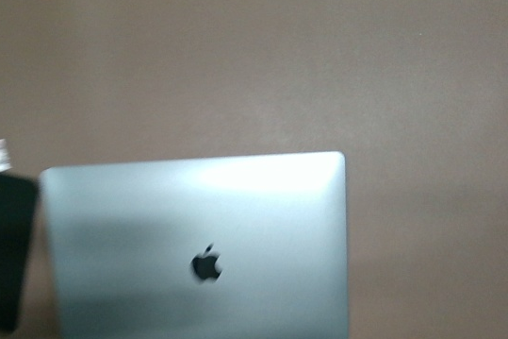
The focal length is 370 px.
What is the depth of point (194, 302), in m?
0.38
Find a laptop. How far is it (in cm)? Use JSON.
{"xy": [204, 258], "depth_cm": 37.7}
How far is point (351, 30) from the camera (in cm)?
37.0
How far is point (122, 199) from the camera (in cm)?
36.4
